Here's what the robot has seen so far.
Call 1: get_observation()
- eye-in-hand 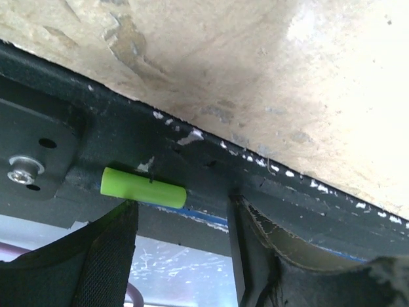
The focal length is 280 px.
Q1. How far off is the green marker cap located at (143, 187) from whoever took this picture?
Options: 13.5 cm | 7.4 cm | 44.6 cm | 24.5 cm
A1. 13.5 cm

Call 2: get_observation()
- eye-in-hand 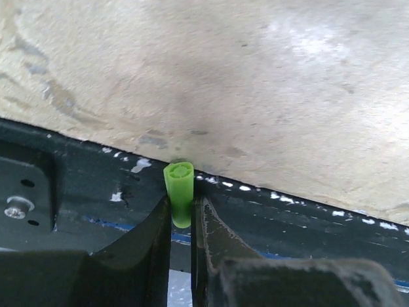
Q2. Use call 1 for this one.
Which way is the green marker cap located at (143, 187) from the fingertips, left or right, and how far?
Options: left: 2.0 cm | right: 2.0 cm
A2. left: 2.0 cm

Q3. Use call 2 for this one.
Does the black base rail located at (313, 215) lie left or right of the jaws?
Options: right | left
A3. right

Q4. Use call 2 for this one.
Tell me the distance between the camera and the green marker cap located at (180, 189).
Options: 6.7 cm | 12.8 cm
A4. 12.8 cm

